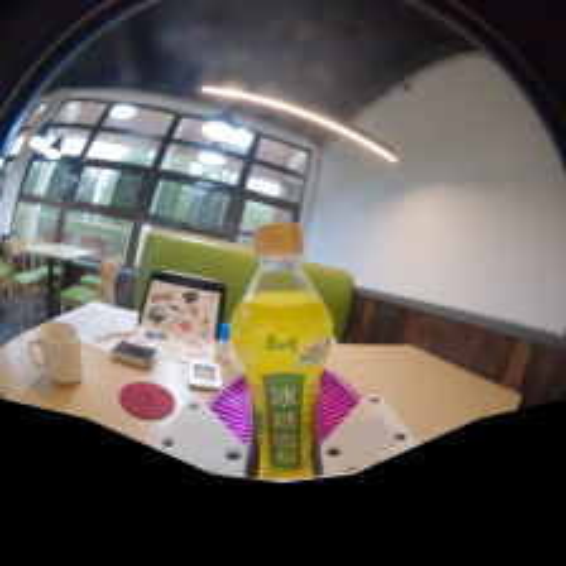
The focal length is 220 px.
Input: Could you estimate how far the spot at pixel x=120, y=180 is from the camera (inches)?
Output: The camera is 83 in from the spot at pixel x=120, y=180.
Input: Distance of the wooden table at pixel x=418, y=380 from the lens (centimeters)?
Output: About 49 cm.
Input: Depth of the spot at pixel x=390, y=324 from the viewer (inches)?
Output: I'd estimate 43 in.
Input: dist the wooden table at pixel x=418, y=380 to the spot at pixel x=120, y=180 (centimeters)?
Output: About 350 cm.
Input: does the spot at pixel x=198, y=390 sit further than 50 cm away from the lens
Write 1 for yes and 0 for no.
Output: 0
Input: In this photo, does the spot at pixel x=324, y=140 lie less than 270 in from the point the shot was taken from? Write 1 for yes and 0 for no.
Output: 1
